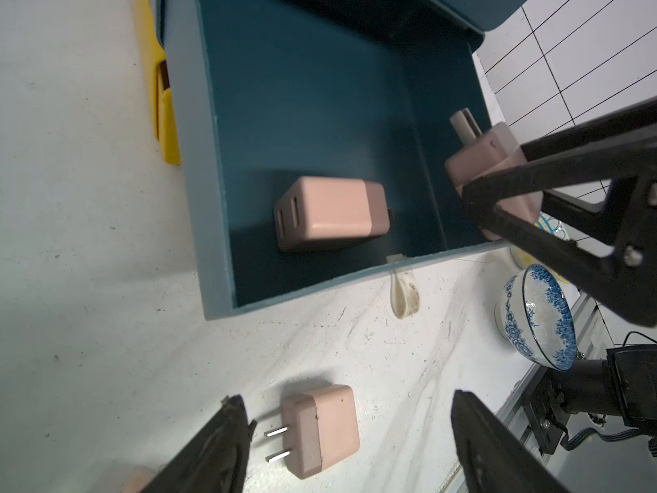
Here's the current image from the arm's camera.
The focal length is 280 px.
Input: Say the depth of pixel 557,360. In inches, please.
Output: 12.9 inches
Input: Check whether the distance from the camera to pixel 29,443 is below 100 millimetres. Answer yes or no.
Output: no
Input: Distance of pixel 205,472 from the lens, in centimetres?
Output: 6.5 centimetres
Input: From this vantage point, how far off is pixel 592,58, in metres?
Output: 0.506 metres
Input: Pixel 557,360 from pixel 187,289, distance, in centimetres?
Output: 41.5 centimetres
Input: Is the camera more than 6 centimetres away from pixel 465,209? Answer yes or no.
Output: yes
